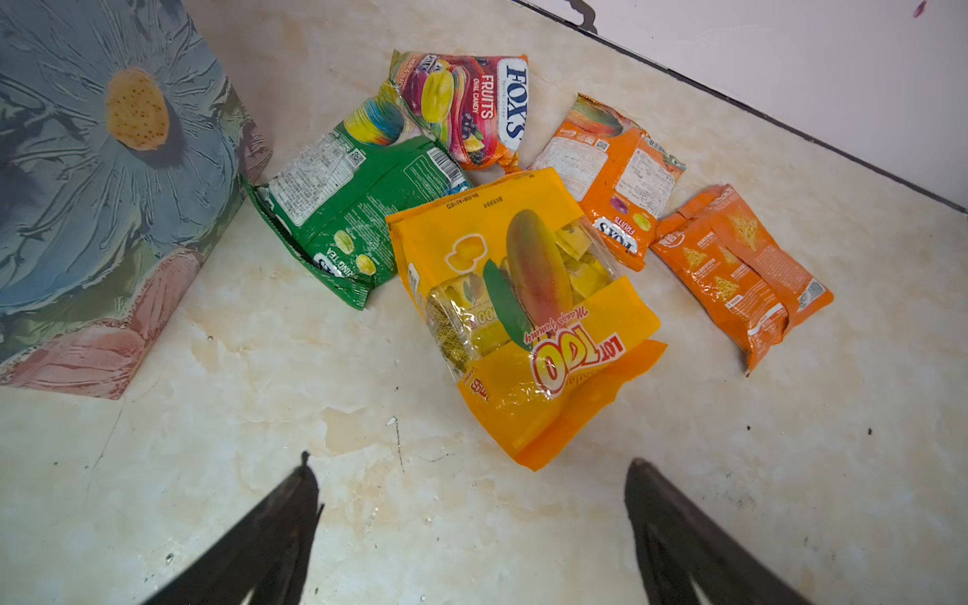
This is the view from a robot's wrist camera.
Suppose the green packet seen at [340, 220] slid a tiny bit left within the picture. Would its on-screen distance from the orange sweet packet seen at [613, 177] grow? Yes.
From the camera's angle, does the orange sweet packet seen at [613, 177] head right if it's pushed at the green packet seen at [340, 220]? No.
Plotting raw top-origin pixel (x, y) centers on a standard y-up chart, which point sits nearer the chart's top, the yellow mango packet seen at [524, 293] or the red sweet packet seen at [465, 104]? The yellow mango packet.
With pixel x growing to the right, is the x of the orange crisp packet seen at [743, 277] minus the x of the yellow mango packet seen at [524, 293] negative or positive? Positive.
